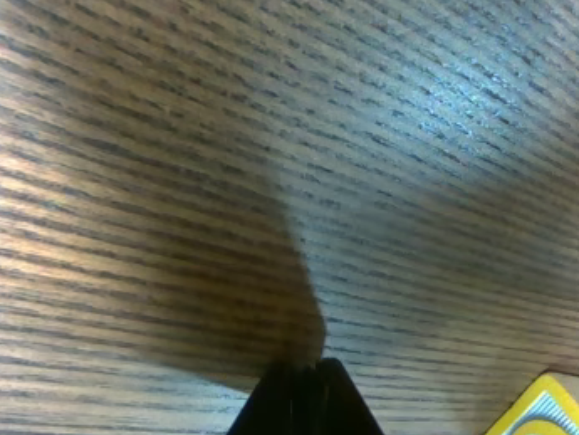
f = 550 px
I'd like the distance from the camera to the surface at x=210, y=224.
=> From the lens, the surface at x=210, y=224 is about 3.0in away.
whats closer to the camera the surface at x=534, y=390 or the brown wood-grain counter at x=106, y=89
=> Checking the surface at x=534, y=390 against the brown wood-grain counter at x=106, y=89, the one with less depth is the brown wood-grain counter at x=106, y=89.
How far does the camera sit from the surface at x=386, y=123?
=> The camera sees the surface at x=386, y=123 at a depth of 3.0in.
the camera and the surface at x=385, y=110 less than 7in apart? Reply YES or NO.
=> YES
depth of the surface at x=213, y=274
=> Relative to the camera, the surface at x=213, y=274 sits at a depth of 3.2in.
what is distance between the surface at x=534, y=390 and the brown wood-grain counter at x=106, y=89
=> The 3D distance between the surface at x=534, y=390 and the brown wood-grain counter at x=106, y=89 comes to 4.7in.
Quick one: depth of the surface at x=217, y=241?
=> The estimated depth of the surface at x=217, y=241 from the camera is 3.1in.
